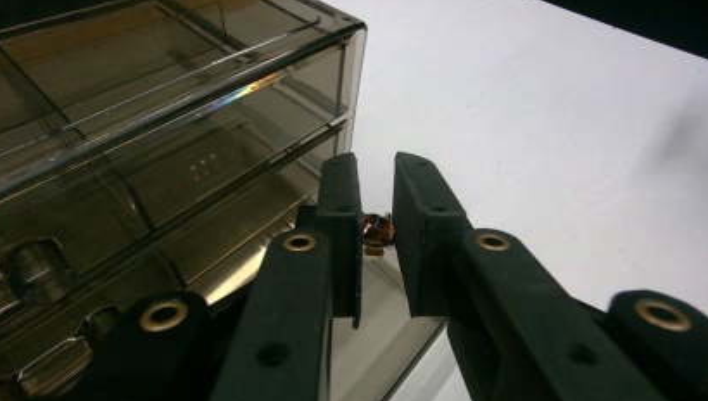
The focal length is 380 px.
Between the point at (429, 102) and the point at (97, 337), the one that comes first in depth is the point at (97, 337).
Comparing the point at (133, 263) with the point at (591, 118), the object at greater depth is the point at (591, 118).
Straight-line distance, the point at (429, 102) to the point at (213, 182): 0.203 meters.
In this image, the depth of the point at (87, 332) is roughly 0.097 meters.
